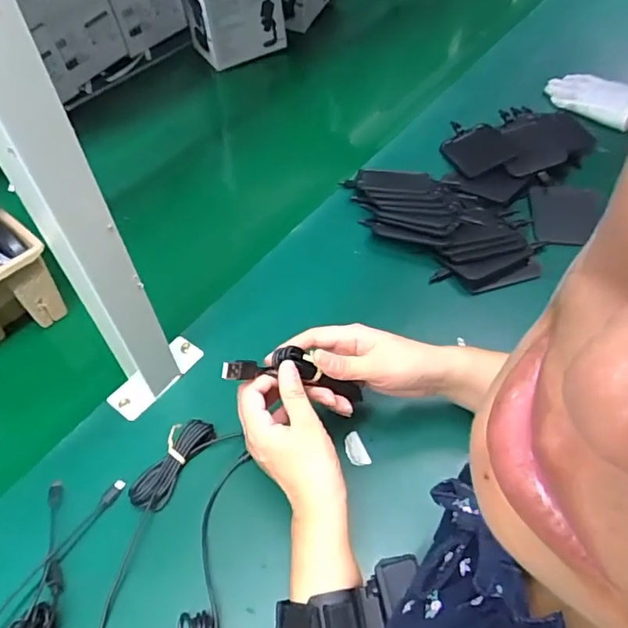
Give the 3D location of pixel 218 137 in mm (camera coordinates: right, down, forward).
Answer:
(-173, -319, 925)

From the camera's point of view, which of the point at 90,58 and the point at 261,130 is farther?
the point at 261,130

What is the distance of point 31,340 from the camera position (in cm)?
58.3

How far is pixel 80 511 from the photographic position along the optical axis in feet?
1.461

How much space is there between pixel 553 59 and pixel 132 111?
0.790 meters

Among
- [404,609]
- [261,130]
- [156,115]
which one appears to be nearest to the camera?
[404,609]

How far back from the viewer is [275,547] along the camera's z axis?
437 mm

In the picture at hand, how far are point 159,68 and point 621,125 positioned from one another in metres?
0.780

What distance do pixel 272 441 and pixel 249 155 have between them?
2.500 feet

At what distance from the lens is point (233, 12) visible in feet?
2.858

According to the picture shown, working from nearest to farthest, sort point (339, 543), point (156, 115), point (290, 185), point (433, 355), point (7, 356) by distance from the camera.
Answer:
point (339, 543), point (433, 355), point (7, 356), point (156, 115), point (290, 185)

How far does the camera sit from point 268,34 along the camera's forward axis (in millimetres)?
926

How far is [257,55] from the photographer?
3.074 ft

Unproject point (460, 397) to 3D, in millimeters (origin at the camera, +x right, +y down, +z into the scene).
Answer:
(128, 73, 447)

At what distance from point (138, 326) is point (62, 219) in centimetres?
12.9

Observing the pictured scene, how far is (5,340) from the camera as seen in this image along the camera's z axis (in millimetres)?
573

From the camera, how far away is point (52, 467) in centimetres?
47.0

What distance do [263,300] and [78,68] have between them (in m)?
0.606

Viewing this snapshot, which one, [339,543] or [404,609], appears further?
[339,543]

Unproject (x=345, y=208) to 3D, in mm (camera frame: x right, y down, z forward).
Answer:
(42, -141, 682)

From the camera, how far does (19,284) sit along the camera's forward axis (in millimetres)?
525

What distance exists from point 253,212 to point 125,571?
795mm

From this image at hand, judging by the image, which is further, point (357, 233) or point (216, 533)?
point (357, 233)
